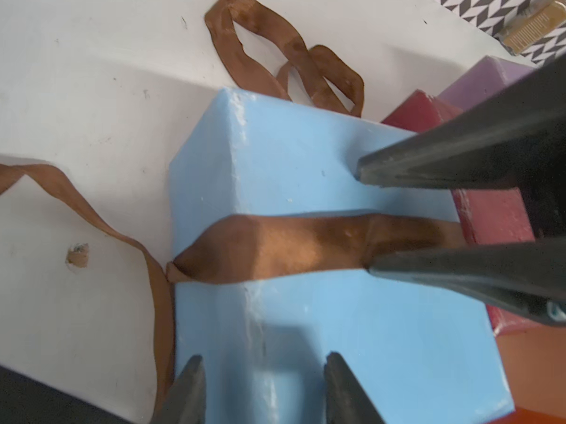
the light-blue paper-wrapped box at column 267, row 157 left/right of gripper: Right
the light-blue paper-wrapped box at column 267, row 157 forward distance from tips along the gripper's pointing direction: 2 in
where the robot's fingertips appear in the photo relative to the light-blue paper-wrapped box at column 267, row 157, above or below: Below
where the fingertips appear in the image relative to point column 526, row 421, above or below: Above
